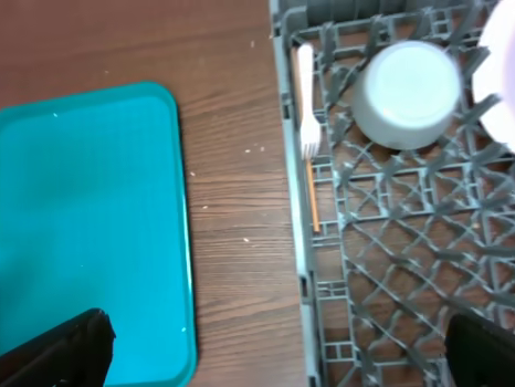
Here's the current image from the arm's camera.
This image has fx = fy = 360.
Give an estimate of the distance between the white fork seen at (307, 100) and the wooden stick seen at (312, 194).
Answer: roughly 115 millimeters
Is the white bowl's width under 47 millimeters? Return a boolean.
Answer: false
Range to the wooden stick?
Answer: roughly 437 millimeters
